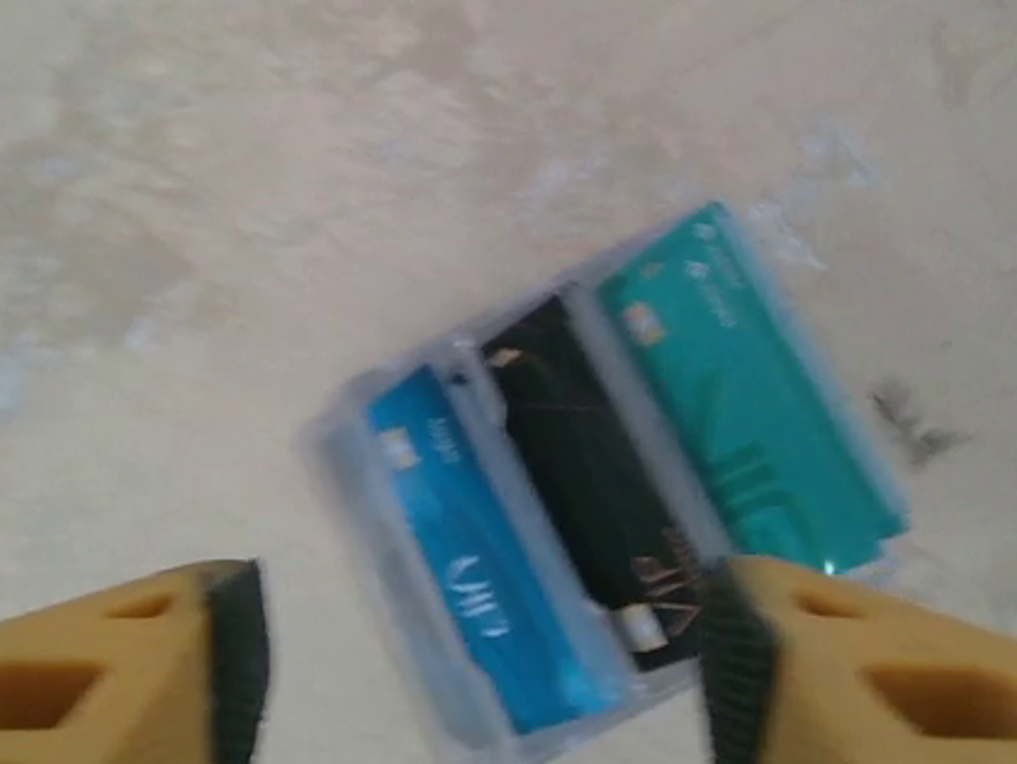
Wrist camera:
Prompt: Does the teal credit card @ x=794, y=482 stretch wider than 90 mm?
Response: no

Prompt: The teal credit card @ x=794, y=482 — real length in millimetres?
Response: 91 mm

